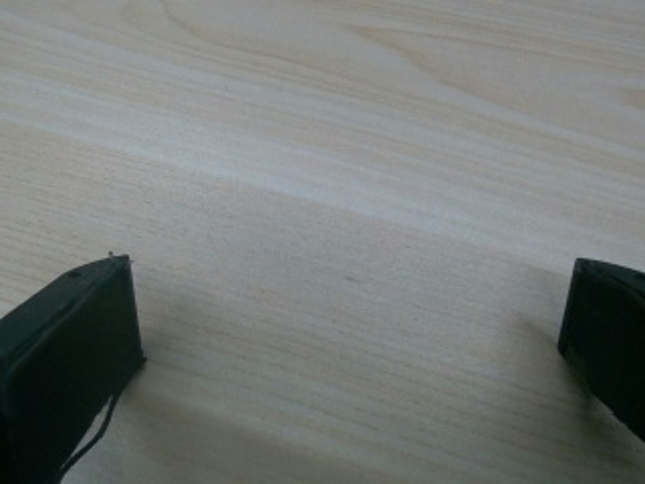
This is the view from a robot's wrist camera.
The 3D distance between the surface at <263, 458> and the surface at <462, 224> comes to 7.2 centimeters.
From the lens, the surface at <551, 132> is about 12.8 centimeters away.
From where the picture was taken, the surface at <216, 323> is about 10.0 centimeters away.
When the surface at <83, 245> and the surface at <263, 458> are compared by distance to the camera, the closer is the surface at <263, 458>.
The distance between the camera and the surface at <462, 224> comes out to 11.3 centimeters.
